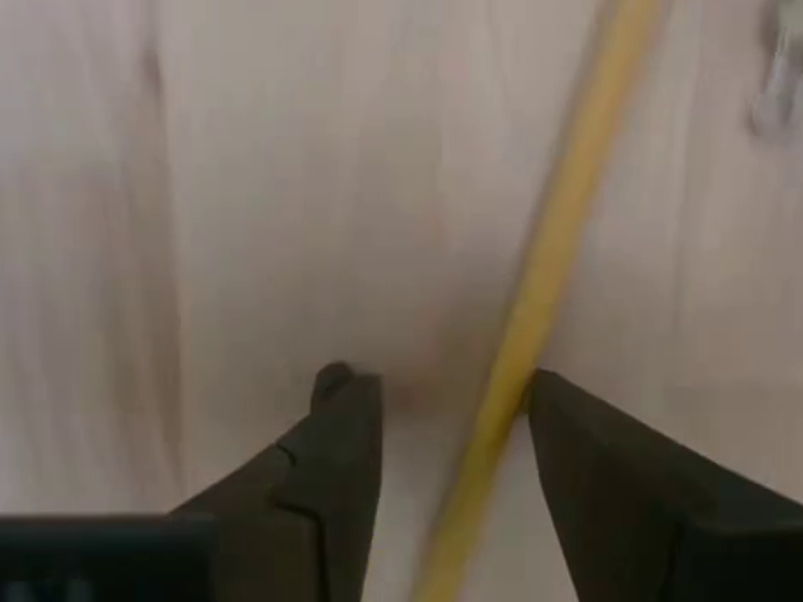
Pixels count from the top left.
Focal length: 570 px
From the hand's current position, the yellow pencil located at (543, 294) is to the right.
